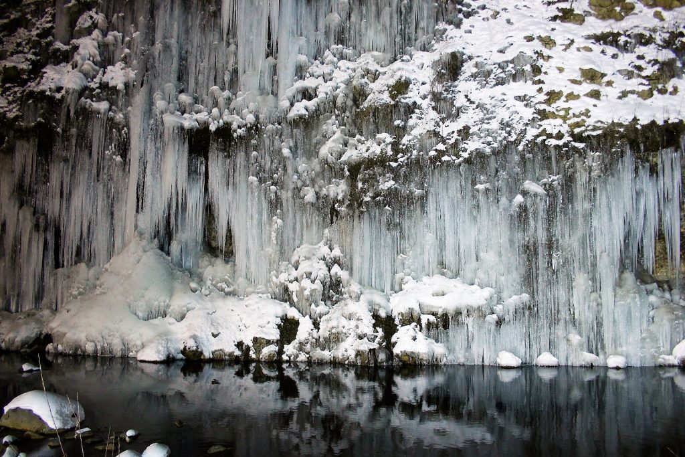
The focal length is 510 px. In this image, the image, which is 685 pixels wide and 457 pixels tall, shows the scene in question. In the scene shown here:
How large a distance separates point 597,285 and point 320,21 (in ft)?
37.2

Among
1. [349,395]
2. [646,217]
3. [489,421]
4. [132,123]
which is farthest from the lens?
[132,123]

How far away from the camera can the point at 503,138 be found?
48.4ft

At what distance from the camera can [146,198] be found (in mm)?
16359

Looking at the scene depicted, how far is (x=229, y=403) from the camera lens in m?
9.60

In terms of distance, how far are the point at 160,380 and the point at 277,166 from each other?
7.24 m

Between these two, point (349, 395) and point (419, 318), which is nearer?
point (349, 395)

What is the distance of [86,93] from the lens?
17000 millimetres

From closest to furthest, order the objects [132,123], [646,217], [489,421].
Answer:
[489,421] < [646,217] < [132,123]

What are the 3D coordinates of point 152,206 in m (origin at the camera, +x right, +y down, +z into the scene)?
(-6.05, -0.70, 16.30)

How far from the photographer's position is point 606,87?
576 inches

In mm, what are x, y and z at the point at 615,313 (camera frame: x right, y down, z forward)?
(7189, 2235, 13492)

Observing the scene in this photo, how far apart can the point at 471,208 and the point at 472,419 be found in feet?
23.2

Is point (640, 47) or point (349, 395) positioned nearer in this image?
point (349, 395)

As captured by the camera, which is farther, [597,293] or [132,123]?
[132,123]

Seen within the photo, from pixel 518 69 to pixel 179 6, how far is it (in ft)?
36.3

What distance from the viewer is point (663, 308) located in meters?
13.5

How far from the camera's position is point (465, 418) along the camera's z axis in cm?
888

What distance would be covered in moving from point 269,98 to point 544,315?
10.5m

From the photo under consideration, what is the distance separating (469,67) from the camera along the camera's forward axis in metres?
15.7

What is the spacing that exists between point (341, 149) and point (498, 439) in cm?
1025

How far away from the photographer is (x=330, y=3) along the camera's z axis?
16250mm

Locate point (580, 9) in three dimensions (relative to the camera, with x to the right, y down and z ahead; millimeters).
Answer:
(7193, -6618, 15469)
